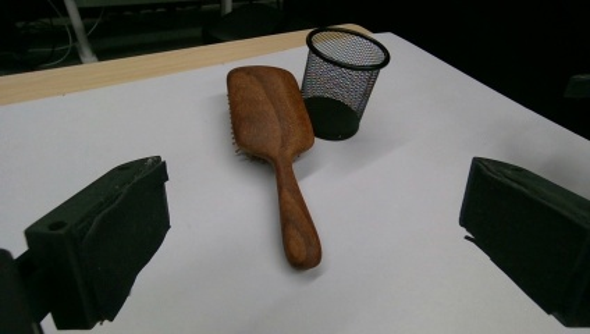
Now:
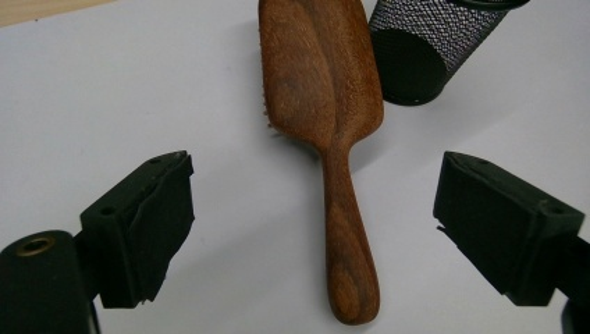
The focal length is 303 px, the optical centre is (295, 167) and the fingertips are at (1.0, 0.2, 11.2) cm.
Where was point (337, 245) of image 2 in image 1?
[287, 214]
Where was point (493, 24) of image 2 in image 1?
[372, 80]
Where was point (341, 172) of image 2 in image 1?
[287, 171]
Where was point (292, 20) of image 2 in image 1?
[249, 85]
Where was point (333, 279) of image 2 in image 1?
[286, 236]
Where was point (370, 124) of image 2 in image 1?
[305, 143]
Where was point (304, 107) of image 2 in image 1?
[259, 133]
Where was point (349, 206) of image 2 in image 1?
[294, 191]
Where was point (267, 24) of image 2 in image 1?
[233, 88]
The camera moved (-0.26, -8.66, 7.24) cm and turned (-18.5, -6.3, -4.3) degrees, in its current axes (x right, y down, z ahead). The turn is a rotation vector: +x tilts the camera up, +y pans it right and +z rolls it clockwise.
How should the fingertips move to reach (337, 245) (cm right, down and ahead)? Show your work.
Same point in image 1: (287, 214)
Lens distortion: small
Without the rotation = (287, 214) rotated by (18.5, 6.3, 4.3) degrees = (321, 116)
Disparity in y = 116 − 245 = -129 px
Pixels from centre = 116 − 167 = -51 px
Depth = (focal length × move down − pixels from centre × move ahead) / disparity = (303 × (-8.66) − (-51) × 7.24) / (-129) = (-2623.98 − (-369.24)) / (-129) = -2254.74 / (-129) = 17.5 cm
Right of the camera = (x − centre x) × depth / focal length = (337 − 295) × 17.5 / 303 = 2.4 cm
Down from the camera = (y − centre y) × depth / focal length = (245 − 167) × 17.5 / 303 = 4.5 cm
From the fingertips = (right, down, depth) − fingertips = (2.4, 4.5, 17.5) − (1.0, 0.2, 11.2) = (1.4, 4.3, 6.3) cm
Would the fingertips close on that exact spot? no
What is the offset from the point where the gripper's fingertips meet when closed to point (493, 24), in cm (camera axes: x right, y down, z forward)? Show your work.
Same point in image 1: (372, 80)
Lens distortion: small
Without the rotation = (372, 80) rotated by (18.5, 6.3, 4.3) degrees = (437, -39)
Disparity in y = -39 − 24 = -63 px
Pixels from centre = -39 − 167 = -206 px
Depth = (focal length × move down − pixels from centre × move ahead) / disparity = (303 × (-8.66) − (-206) × 7.24) / (-63) = (-2623.98 − (-1491.44)) / (-63) = -1132.54 / (-63) = 18.0 cm
Right of the camera ≈ 11.9 cm
Down from the camera ≈ -8.6 cm
From the fingertips = (right, down, depth) − fingertips = (11.9, -8.6, 18.0) − (1.0, 0.2, 11.2) = (10.9, -8.8, 6.8) cm
Would the fingertips close on that exact spot? no
